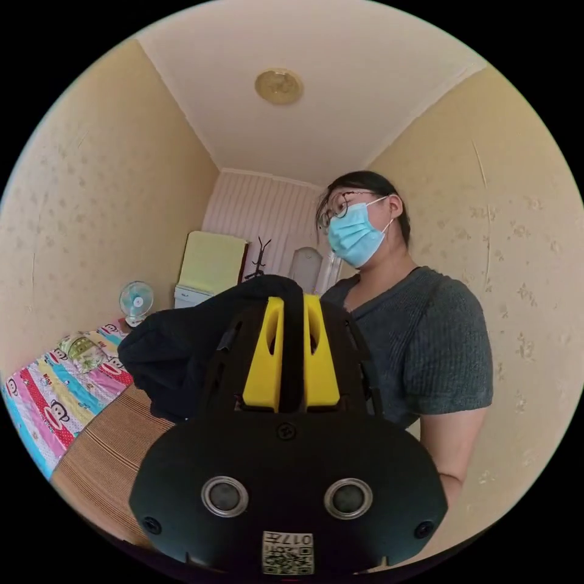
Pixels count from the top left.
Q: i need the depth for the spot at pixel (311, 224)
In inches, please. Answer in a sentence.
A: In camera coordinates, the spot at pixel (311, 224) has a depth of 108.7 inches.
